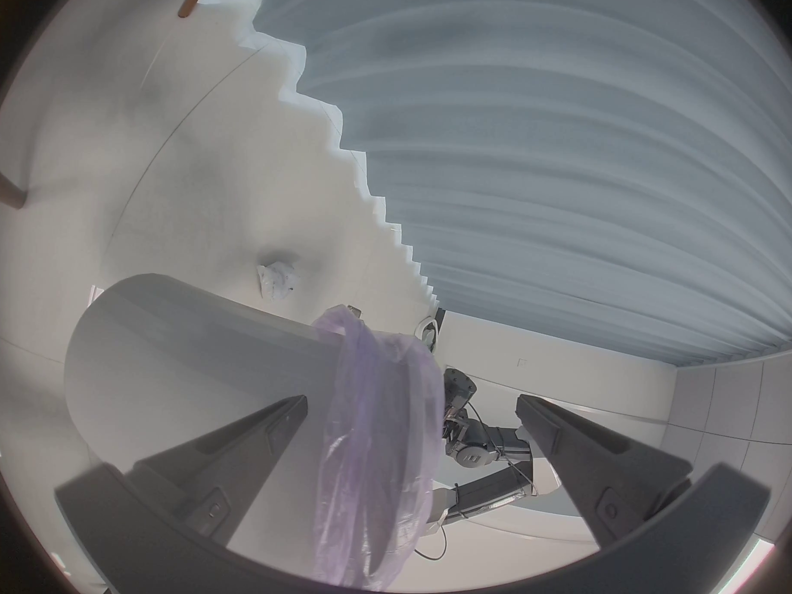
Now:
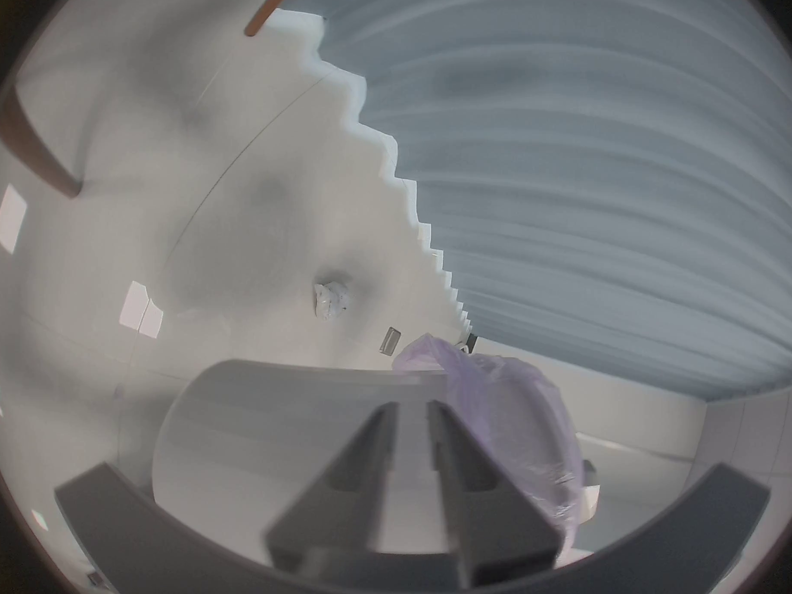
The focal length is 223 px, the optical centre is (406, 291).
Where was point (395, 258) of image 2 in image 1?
[347, 233]
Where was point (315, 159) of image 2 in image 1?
[250, 133]
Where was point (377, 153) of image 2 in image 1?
[321, 124]
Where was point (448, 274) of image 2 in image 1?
[409, 248]
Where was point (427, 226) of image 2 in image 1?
[381, 200]
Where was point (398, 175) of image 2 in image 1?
[344, 146]
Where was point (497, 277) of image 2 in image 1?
[457, 249]
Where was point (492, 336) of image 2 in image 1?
[457, 309]
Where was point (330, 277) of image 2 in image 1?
[274, 257]
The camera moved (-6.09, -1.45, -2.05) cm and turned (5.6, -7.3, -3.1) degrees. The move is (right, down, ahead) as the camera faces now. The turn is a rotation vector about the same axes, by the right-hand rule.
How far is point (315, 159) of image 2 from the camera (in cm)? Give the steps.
Match in image 1: (250, 133)
Lens distortion: too large to triangulate
Estimated depth ≈ 46.2 cm
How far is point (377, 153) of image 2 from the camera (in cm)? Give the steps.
Match in image 1: (321, 124)
Lens distortion: too large to triangulate
Estimated depth ≈ 61.8 cm
